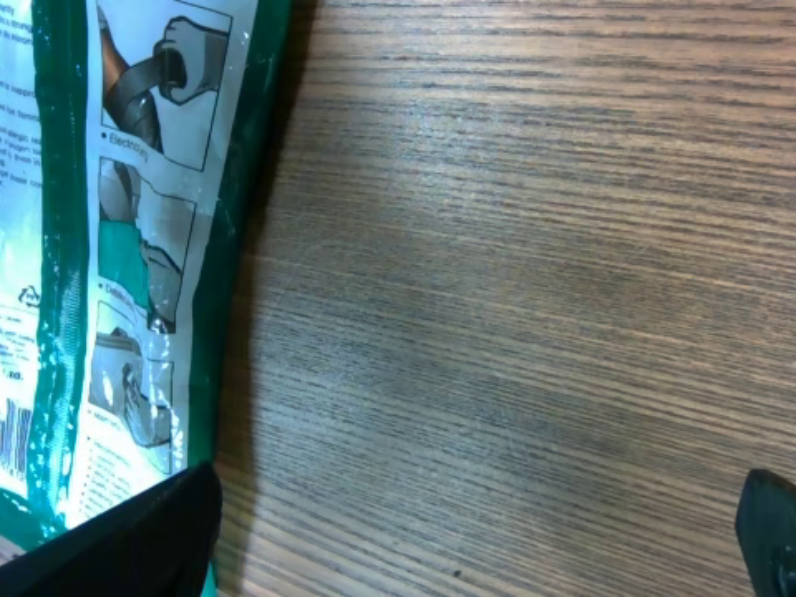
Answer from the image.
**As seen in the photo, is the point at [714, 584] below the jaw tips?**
yes

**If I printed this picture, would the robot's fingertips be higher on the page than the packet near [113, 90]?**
no

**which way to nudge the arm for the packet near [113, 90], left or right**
left

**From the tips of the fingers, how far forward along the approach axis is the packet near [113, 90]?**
87 mm

